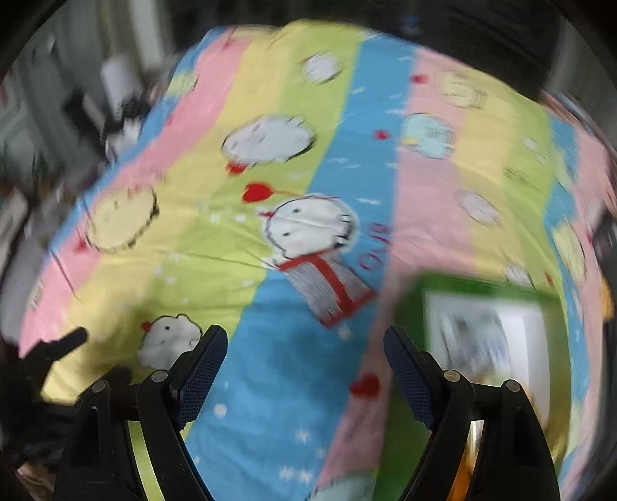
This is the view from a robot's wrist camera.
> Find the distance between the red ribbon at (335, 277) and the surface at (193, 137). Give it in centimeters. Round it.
39 centimeters
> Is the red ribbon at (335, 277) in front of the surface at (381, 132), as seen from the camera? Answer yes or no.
Yes
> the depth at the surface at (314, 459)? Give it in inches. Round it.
6 inches
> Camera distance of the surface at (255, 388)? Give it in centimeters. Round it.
18 centimeters
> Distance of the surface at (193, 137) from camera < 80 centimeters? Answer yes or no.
Yes
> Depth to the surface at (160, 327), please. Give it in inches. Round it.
8 inches
